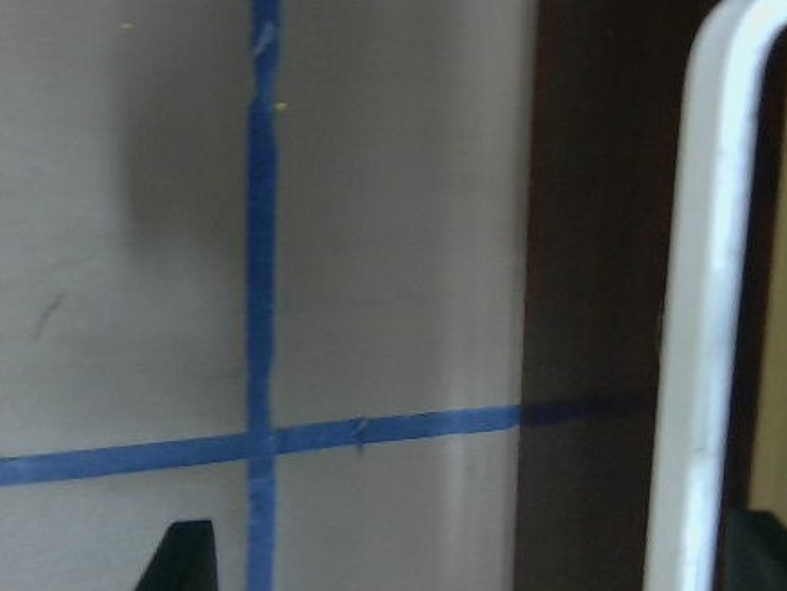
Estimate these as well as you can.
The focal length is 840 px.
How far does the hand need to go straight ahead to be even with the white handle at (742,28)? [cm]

0.6cm

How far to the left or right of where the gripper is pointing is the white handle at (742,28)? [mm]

Right: 51mm

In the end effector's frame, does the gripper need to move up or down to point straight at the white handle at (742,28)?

Up

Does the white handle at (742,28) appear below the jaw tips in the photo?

No

